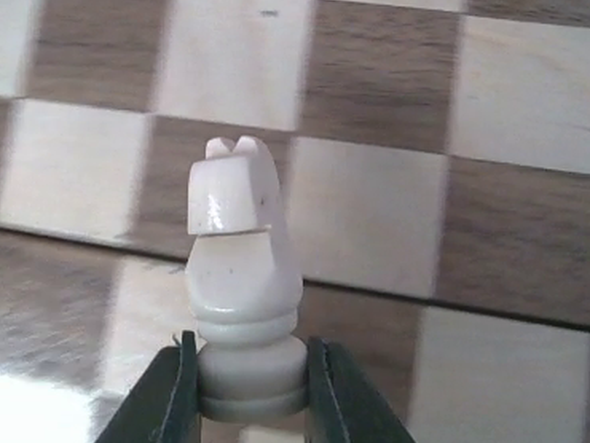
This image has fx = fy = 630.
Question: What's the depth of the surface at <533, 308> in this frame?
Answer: roughly 4.9 in

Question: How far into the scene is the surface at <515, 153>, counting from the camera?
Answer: roughly 5.0 in

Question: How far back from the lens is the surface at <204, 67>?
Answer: roughly 5.1 in

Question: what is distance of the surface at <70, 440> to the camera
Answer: roughly 5.0 in

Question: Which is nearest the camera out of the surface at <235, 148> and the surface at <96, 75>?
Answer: the surface at <235, 148>

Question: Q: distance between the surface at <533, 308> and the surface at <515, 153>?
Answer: roughly 1.2 in

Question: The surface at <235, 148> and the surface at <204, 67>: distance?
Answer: roughly 1.8 in

